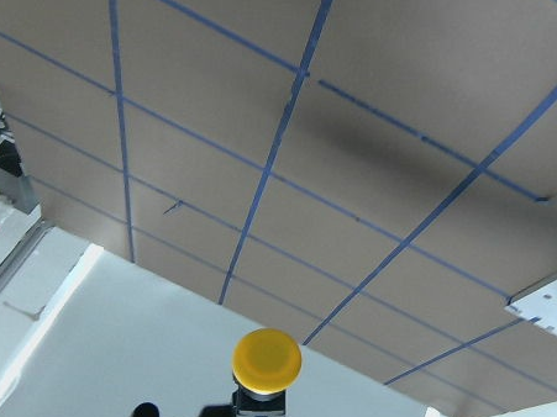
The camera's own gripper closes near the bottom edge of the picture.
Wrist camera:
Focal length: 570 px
Operator: What is the lateral distance, with direction, from the gripper tips to the yellow cap at (266, 360)?
Robot: The lateral shift required before the jaws line up with the yellow cap at (266, 360) is 8.8 cm to the left.
Operator: how far forward must the claw go to be level with the yellow cap at (266, 360)
Robot: Projected onto the approach axis, the distance from the fingertips to the yellow cap at (266, 360) comes to 27.9 cm.
